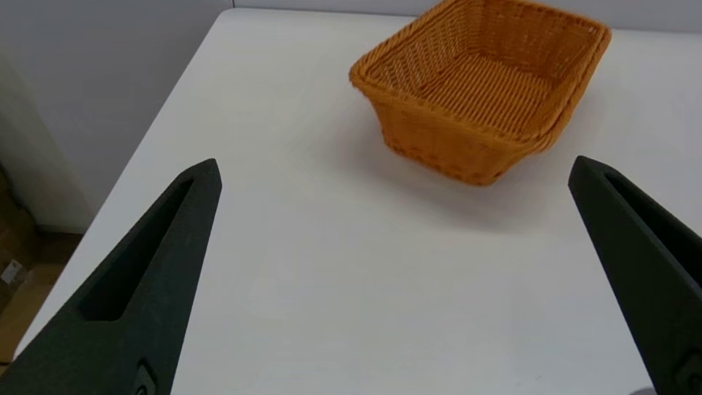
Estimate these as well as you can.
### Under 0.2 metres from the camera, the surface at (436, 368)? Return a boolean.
False

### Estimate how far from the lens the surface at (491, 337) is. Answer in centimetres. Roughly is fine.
35 centimetres, roughly.

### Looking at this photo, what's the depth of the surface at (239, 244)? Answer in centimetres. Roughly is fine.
Approximately 40 centimetres.

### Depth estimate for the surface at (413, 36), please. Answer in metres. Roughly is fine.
I'd estimate 0.51 metres.

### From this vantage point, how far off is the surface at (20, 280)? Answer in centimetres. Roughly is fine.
About 125 centimetres from the camera.

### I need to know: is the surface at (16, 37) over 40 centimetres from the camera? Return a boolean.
True

